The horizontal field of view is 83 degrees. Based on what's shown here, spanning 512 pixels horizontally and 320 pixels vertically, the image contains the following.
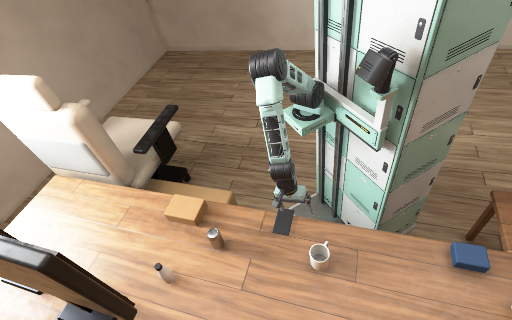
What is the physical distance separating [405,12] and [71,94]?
3.416 meters

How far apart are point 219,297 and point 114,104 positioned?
3.333 m

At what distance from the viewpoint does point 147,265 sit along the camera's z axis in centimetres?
135.0

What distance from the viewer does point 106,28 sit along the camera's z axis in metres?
3.522

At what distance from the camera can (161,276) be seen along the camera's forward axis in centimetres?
121.8

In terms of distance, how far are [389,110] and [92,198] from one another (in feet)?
5.345

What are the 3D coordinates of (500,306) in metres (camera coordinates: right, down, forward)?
(0.866, 0.519, 1.026)

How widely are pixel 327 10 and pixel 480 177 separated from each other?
6.382 feet

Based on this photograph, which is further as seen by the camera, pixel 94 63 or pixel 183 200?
pixel 94 63

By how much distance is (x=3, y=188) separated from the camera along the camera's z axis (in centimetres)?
265.8

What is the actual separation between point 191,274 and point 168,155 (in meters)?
1.014

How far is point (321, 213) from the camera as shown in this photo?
2.045m

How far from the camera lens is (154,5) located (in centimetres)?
412.0

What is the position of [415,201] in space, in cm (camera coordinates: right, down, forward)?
(87.6, 22.8, 159.1)

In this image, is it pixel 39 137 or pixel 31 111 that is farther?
pixel 39 137

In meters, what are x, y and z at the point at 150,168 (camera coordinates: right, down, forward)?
(-0.737, 0.059, 2.023)

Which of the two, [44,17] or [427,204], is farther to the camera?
[44,17]

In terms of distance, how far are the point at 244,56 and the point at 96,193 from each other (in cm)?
302.2

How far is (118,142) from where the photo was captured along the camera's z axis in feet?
7.317

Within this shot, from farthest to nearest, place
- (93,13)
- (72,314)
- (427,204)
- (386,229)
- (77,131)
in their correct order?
(93,13)
(427,204)
(386,229)
(77,131)
(72,314)

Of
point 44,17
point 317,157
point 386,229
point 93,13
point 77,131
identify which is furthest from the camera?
point 93,13

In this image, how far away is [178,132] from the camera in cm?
230.1

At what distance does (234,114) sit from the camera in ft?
10.630
